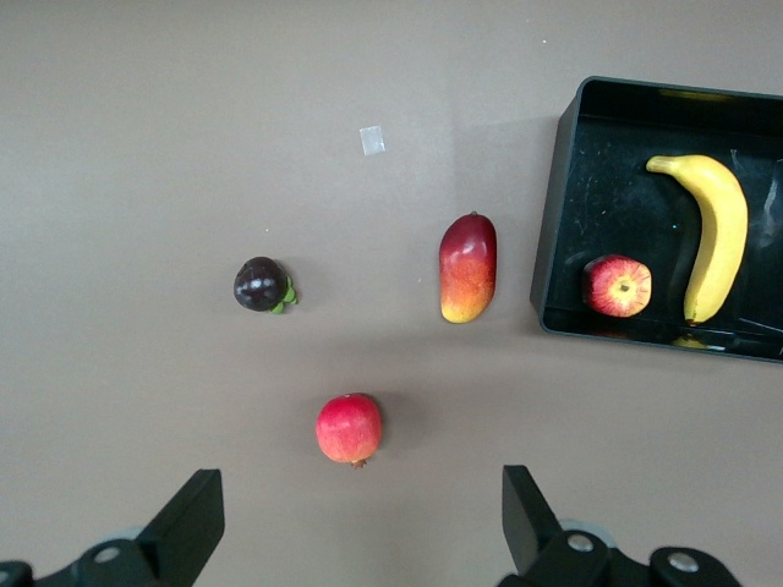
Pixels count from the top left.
Query: If the camera were pointing due south, would the pomegranate be west or east of the banana?
1) west
2) east
Result: 2)
Query: A person faces the camera. To push the banana toward the pomegranate, which way should they slide it, their right or left?
1) left
2) right
Result: 2)
Query: Treated as a south-up map, would the pomegranate lie to the south of the banana?
1) yes
2) no
Result: 2)
